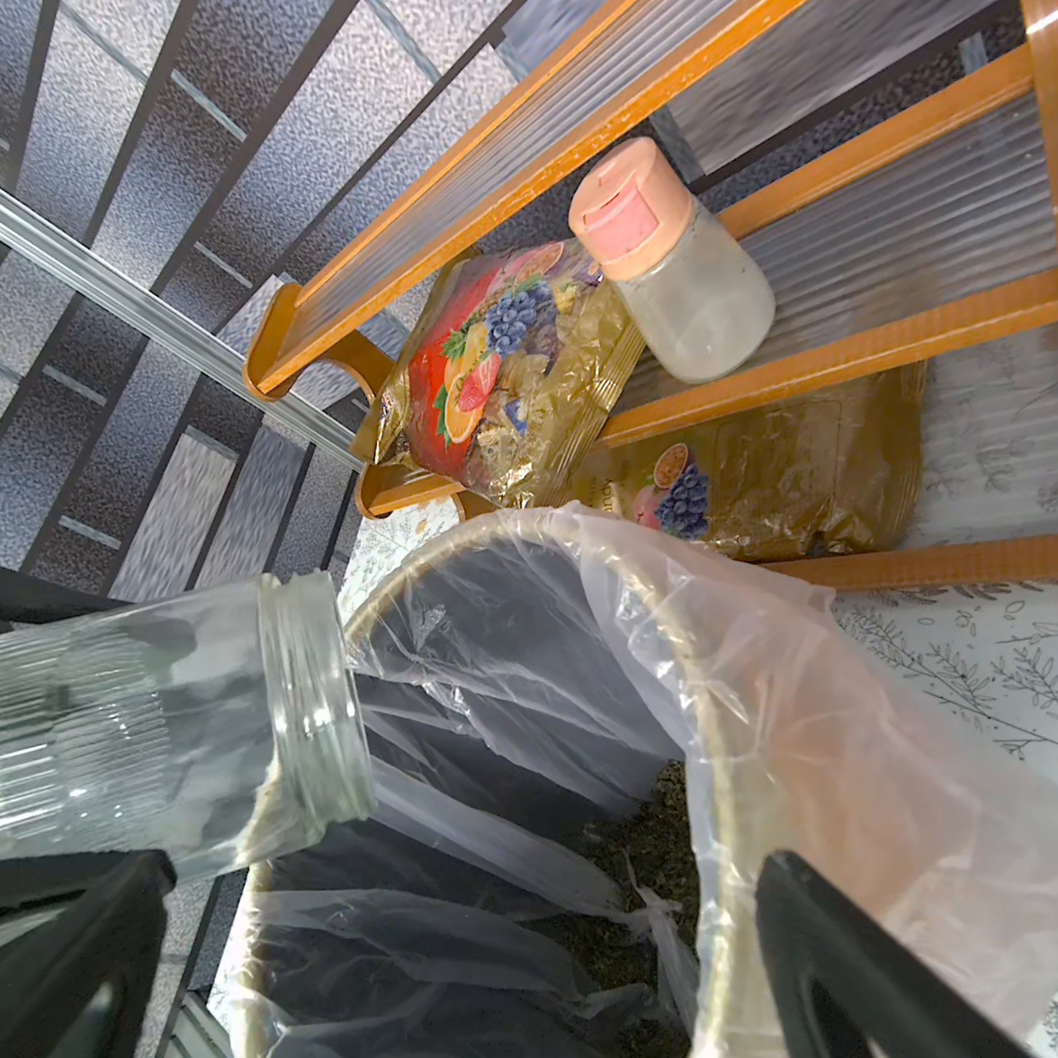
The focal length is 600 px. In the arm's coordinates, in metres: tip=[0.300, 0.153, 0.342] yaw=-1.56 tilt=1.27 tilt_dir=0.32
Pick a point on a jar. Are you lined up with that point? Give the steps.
Jar: pixel (159, 725)
Where the gripper would land if lowered straight down: (967, 1015)
Error right in the image: about -0.072 m
Error up in the image: about 0.038 m
Image right, in the arm's axes = (cos(yaw), sin(yaw)) = (cos(-1.56), sin(-1.56)) = (0.011, -1.000)
Image up, in the arm's axes = (-sin(yaw), cos(yaw)) = (1.000, 0.011)
Move = error right * image right + error up * image up = -0.072 * (0.011, -1.000) + 0.038 * (1.000, 0.011) = (0.037, 0.072) m
New position = tip + move = (0.300, 0.153) + (0.037, 0.072) = (0.337, 0.225) m
Distance to move = sqrt(0.037^2 + 0.072^2) = 0.081 m
Lined up (within 0.02 m)? 0.081 >= 0.02, so no
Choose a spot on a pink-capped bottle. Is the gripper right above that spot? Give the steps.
Pink-capped bottle: pixel (699, 298)
Where the gripper would land if lowered straight down: (967, 1015)
Error right in the image: about 0.046 m (measured in the arm's xy plane; from this camera angle, the point appears left of the landing spot)
Error up in the image: about 0.262 m
Image right, in the arm's axes = (cos(yaw), sin(yaw)) = (cos(-1.56), sin(-1.56)) = (0.011, -1.000)
Image up, in the arm's axes = (-sin(yaw), cos(yaw)) = (1.000, 0.011)
Move = error right * image right + error up * image up = 0.046 * (0.011, -1.000) + 0.262 * (1.000, 0.011) = (0.263, -0.043) m
New position = tip + move = (0.300, 0.153) + (0.263, -0.043) = (0.563, 0.110) m
Distance to move = sqrt(0.263^2 + (-0.043)^2) = 0.266 m
Lined up (within 0.02 m)? 0.266 >= 0.02, so no
